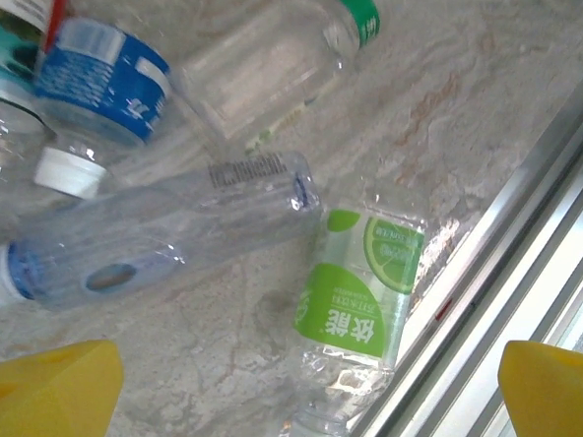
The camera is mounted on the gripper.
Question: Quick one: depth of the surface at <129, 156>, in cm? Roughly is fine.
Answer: I'd say 25 centimetres.

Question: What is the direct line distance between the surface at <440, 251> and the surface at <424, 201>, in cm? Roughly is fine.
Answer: That's roughly 4 centimetres.

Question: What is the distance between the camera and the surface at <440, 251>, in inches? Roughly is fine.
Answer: Looks like 11 inches.

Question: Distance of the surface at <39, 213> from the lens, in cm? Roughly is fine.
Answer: About 24 centimetres.

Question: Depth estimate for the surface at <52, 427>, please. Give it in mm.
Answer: 72 millimetres, roughly.

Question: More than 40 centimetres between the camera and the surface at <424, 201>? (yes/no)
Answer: no

